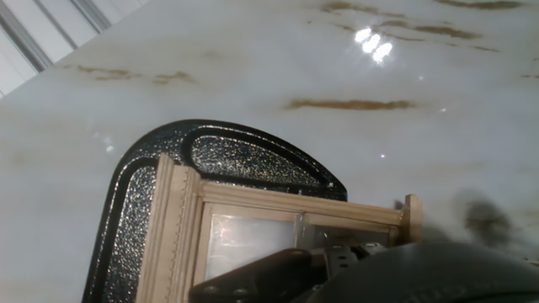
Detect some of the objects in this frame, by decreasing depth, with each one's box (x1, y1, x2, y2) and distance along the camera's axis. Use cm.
- black speckled tray: [83, 120, 347, 303], 23.0 cm
- wooden miniature cabinet: [136, 153, 421, 303], 20.6 cm

